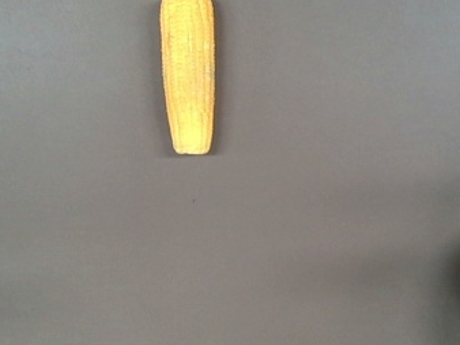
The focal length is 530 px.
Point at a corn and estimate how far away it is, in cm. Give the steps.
Pixel: (185, 8)
Edge pixels: (163, 72), (213, 70)
Apparent size = sqrt((213 - 163)^2 + (72 - 70)^2) = 50 px
Physical size: about 4.7 cm
Distance from the camera = focal length * physical size / apparent size = 530 * 4.7 / 50 = 49.8 cm
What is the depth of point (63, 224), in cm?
55.9
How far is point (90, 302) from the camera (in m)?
0.577
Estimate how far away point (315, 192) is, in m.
0.562
